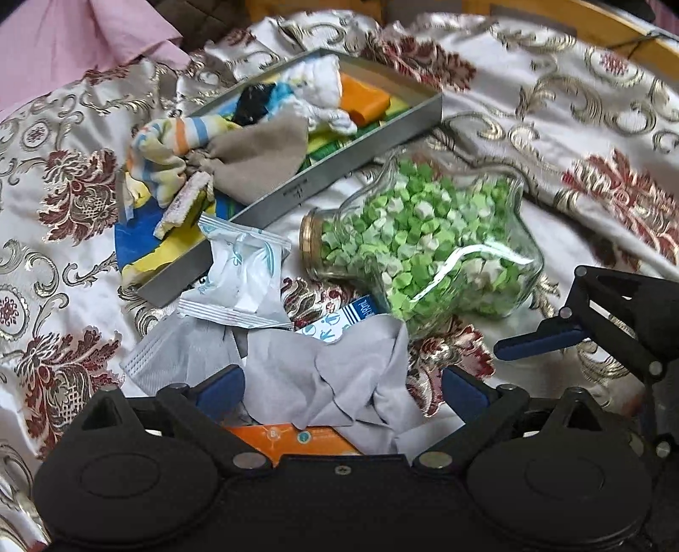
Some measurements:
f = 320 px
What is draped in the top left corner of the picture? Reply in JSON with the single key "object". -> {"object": "pink cloth"}
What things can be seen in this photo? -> There is a shallow grey box of crumpled cloths, a glass jar of green pieces, a white packet, grey fabric, a blue-and-white item, something orange, a pink cloth, a patterned bedspread and black gripper parts.
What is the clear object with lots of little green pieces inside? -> It is a glass jar with a cork stopper, lying on its side.
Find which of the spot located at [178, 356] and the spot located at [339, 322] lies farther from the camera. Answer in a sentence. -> As for the spot located at [178, 356] and the spot located at [339, 322], the farther away is the spot located at [339, 322].
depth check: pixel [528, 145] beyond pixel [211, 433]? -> Yep.
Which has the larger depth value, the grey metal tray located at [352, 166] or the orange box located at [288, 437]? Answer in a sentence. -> Of the pair the grey metal tray located at [352, 166] and the orange box located at [288, 437], the one farther out is the grey metal tray.
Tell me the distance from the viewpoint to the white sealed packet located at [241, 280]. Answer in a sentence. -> Looking through the camera, the white sealed packet located at [241, 280] is about 7.6 inches away.
